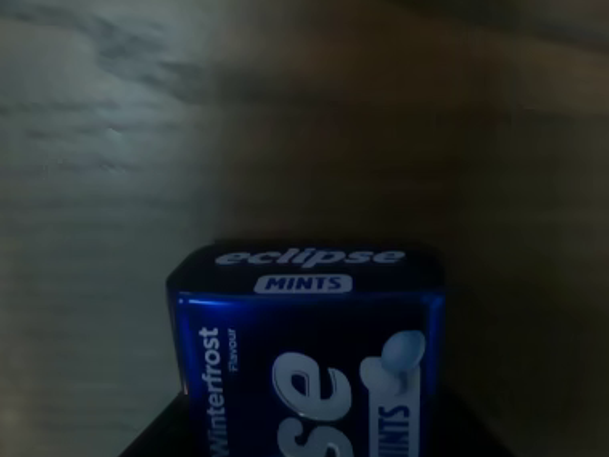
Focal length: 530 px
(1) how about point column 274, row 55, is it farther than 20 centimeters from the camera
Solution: no
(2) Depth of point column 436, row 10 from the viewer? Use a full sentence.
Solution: Point column 436, row 10 lies at roughly 8.3 centimeters from the camera.
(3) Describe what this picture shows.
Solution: A dark blue tin of Eclipse mints in Winterfrost flavour sits at the bottom of the view on a dimly lit, wood-like surface.
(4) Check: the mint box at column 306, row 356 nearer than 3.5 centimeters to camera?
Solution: no
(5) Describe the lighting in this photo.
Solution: Very dim, with dark shadows
